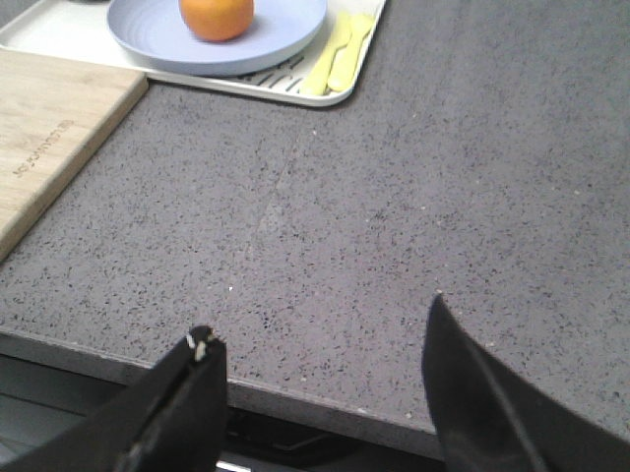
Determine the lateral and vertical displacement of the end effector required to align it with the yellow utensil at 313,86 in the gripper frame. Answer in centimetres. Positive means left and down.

(0.4, -3.3)

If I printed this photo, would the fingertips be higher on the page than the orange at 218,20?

no

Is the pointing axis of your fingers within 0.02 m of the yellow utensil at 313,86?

no

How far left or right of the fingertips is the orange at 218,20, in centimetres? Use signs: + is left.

9.7

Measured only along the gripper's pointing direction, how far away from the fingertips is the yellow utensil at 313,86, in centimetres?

37.0

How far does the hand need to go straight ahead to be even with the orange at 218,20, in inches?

16.2

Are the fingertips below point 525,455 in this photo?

no

